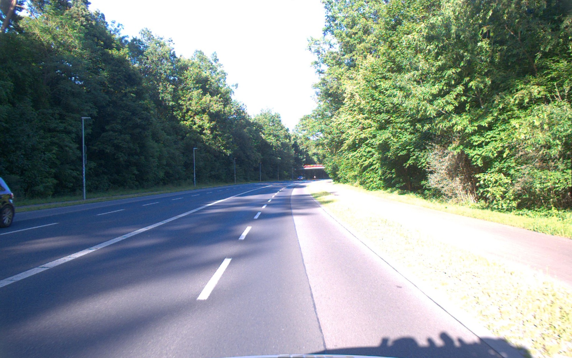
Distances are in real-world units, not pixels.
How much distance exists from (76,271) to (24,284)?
3.50ft

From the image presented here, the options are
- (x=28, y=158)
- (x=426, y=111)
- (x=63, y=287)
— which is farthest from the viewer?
(x=28, y=158)

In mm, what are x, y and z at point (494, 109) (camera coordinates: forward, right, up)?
(18554, 7840, 2448)

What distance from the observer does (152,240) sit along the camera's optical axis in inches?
476

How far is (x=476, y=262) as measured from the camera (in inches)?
347

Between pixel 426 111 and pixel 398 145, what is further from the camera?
pixel 398 145

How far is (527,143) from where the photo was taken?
15153mm

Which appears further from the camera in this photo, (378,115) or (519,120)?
(378,115)

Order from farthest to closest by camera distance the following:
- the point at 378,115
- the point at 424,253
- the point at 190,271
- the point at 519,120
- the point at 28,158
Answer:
the point at 378,115, the point at 28,158, the point at 519,120, the point at 424,253, the point at 190,271

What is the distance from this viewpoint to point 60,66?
3260 centimetres

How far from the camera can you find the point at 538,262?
888 centimetres

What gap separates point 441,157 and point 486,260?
51.0 feet

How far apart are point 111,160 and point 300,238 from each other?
37.8 metres

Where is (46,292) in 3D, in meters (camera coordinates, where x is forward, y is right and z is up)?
(6.54, -3.32, -1.51)

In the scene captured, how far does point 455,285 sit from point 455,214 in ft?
42.5

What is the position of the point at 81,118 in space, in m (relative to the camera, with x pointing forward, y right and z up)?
(36.15, -15.71, 4.10)

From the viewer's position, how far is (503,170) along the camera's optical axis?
19.3 m

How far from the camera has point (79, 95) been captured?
3573cm

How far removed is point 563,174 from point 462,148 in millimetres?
5498

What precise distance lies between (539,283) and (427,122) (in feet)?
62.7

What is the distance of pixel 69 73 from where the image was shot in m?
32.6

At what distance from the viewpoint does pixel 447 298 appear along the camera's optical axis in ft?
21.2

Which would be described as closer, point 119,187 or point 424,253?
point 424,253
